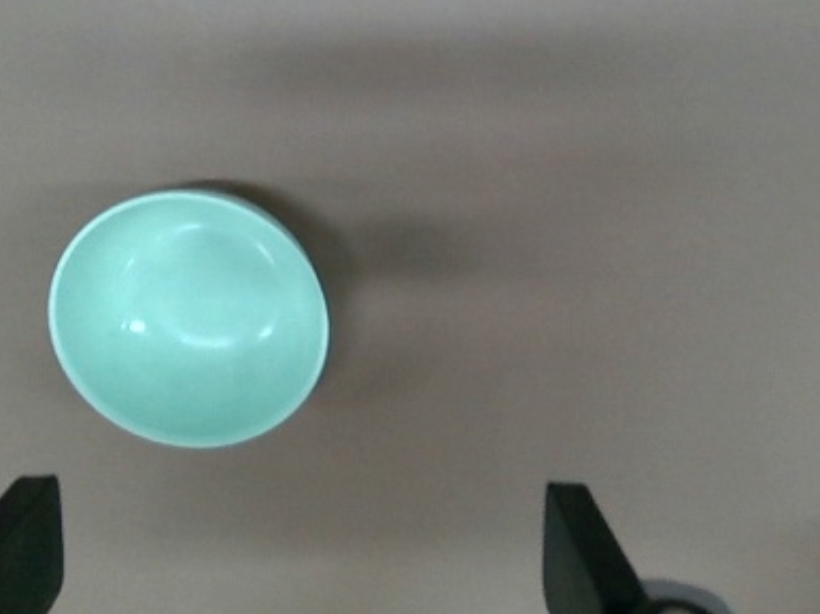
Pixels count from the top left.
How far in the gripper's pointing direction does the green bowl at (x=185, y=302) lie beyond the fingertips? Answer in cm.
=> 27.6
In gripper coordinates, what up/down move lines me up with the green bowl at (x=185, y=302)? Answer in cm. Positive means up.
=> -2.7
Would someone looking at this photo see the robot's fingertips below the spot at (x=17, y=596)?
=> no
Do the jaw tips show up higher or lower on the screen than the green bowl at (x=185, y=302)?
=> lower
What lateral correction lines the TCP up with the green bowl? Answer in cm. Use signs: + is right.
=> -8.2
